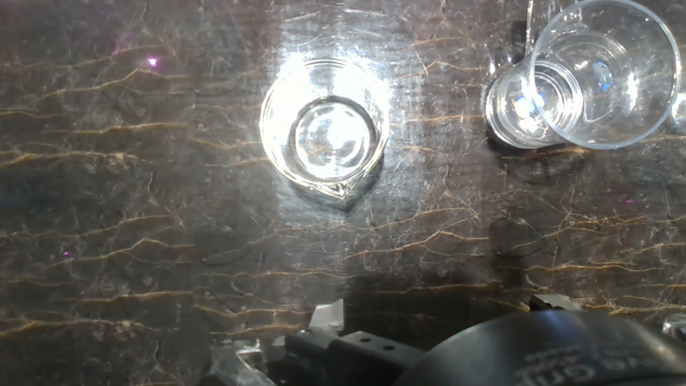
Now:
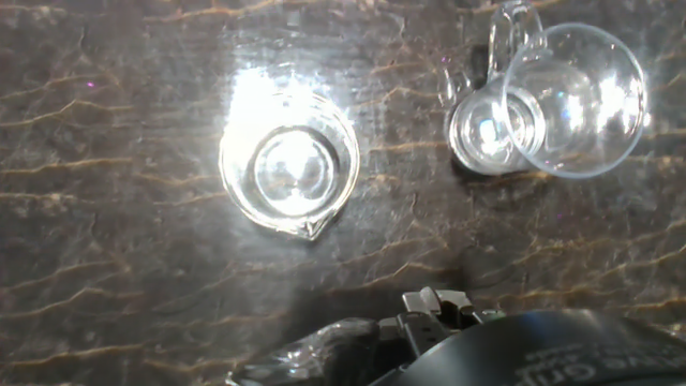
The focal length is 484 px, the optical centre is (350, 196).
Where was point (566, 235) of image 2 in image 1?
[601, 212]
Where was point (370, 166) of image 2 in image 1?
[405, 137]
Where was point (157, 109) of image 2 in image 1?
[209, 79]
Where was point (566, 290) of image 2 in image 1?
[598, 265]
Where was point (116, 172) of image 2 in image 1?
[172, 135]
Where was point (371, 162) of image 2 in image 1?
[406, 133]
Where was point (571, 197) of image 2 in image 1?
[609, 175]
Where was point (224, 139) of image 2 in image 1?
[269, 108]
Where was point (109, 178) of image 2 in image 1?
[166, 141]
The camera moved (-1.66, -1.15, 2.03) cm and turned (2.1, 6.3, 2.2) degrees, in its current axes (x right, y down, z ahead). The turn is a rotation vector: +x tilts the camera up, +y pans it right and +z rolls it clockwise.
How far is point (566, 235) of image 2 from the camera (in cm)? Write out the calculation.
Same point in image 1: (601, 212)
Lens distortion: small
With the camera's turn undone = (601, 212) rotated by (-2.1, -6.3, -2.2) degrees = (538, 220)
Shift in x = 538 - 566 = -28 px
Pixels from centre = 538 - 350 = 188 px
Depth = (focal length * move right - pixels from centre * move ahead) / shift = (484 * (-1.66) - 188 * 2.03) / (-28) = (-803.44 - 381.64) / (-28) = -1185.08 / (-28) = 42.3 cm
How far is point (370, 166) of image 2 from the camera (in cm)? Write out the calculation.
Same point in image 1: (405, 137)
Lens distortion: small
With the camera's turn undone = (405, 137) rotated by (-2.1, -6.3, -2.2) degrees = (350, 154)
Shift in x = 350 - 370 = -20 px
Pixels from centre = 350 - 350 = 0 px
Depth = (focal length * move right - pixels from centre * move ahead) / shift = (484 * (-1.66) - 0 * 2.03) / (-20) = (-803.44 - 0) / (-20) = -803.44 / (-20) = 40.2 cm
